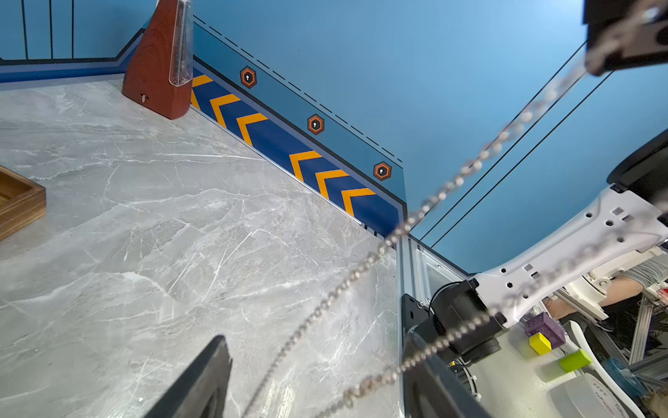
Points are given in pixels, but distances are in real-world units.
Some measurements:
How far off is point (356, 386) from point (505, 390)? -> That's roughly 35 cm.
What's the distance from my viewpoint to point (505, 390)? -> 52 cm.
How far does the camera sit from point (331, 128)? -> Somewhere near 63 cm.
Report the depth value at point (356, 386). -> I'd say 35 cm.
